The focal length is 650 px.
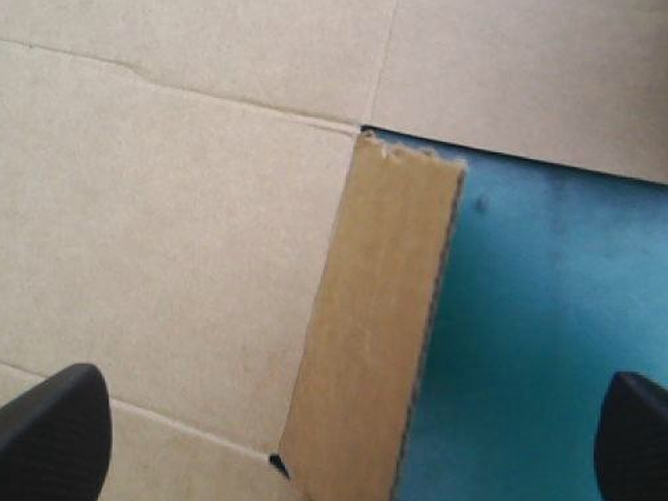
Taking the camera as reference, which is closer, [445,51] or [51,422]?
[51,422]

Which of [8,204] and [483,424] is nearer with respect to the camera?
[483,424]

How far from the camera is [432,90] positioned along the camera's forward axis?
0.640 ft

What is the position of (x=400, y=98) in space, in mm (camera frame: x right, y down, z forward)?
(20, -46, 198)

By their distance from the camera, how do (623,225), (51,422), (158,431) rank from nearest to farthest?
(51,422), (623,225), (158,431)

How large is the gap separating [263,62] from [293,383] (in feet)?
0.333

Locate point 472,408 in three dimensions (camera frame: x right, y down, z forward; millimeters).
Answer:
(40, 46, 190)

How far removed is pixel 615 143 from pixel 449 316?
0.220 ft

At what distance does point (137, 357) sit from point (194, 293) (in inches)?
1.13

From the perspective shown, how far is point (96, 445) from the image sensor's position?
11.7cm

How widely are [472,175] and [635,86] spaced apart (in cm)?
5.0

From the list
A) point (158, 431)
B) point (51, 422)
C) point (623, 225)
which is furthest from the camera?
point (158, 431)

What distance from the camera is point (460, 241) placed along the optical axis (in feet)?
0.630

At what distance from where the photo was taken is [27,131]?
0.229 metres

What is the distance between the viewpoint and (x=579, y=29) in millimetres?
185

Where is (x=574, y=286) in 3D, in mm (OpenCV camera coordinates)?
(68, 10, 184)

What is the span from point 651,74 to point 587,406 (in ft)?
0.307

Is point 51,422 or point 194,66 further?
point 194,66

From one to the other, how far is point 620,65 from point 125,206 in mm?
158

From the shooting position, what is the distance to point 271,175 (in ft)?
0.679

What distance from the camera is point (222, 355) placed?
0.209m

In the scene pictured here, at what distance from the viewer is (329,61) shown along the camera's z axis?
0.203 meters

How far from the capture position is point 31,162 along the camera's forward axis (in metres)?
0.228
